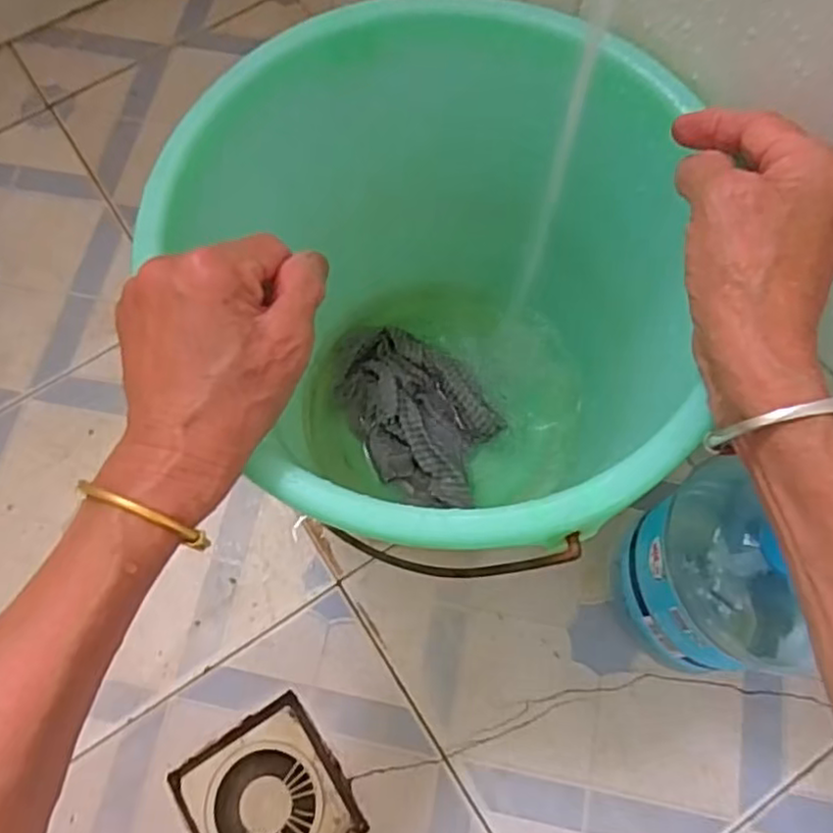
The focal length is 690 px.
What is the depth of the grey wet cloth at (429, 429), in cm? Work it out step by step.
Endpoints: (419, 337), (419, 506)
Physical size ≈ 13.7 cm
Size in the image = 506 − 337 = 169 px
Depth = focal length × physical size ÷ size in the image = 690 × 13.7 ÷ 169 = 55.9 cm
